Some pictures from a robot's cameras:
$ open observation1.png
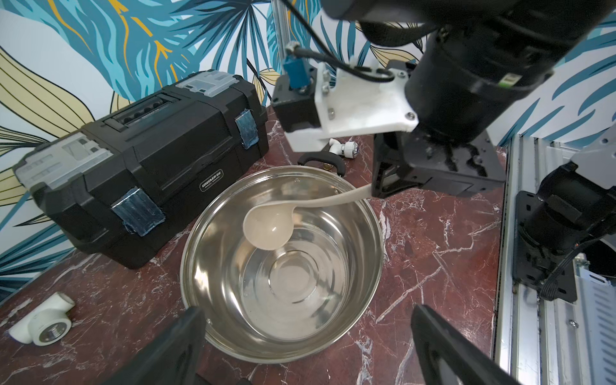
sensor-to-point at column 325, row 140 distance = 6.4 inches
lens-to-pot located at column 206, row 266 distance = 12.0 inches
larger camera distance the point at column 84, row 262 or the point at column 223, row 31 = the point at column 223, row 31
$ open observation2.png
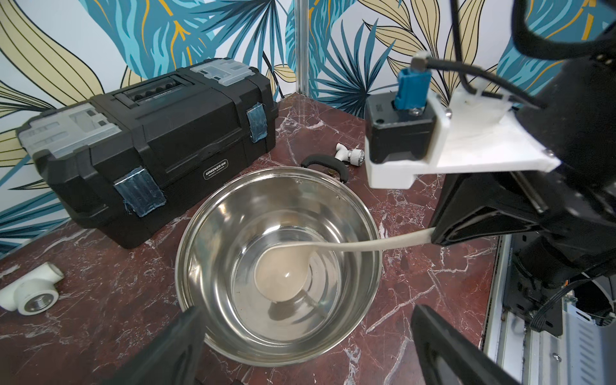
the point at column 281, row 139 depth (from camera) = 24.9 inches
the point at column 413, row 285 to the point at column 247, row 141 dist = 16.9 inches
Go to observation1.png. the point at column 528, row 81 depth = 4.0 inches
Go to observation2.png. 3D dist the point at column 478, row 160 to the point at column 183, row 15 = 24.6 inches
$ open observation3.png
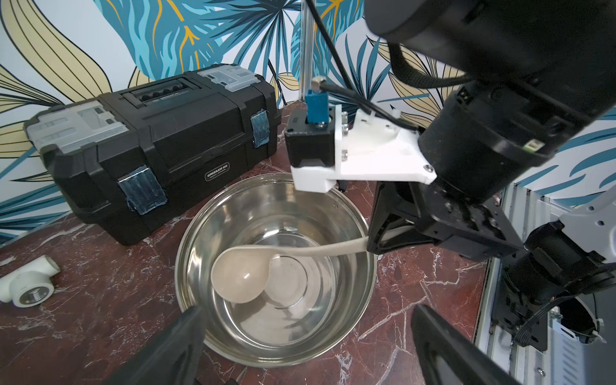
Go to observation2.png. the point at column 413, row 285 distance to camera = 14.5 inches
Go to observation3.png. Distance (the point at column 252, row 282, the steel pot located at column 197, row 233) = 4.1 inches
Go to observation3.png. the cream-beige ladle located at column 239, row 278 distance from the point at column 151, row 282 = 6.7 inches
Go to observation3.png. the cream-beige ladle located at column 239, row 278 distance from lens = 12.5 inches
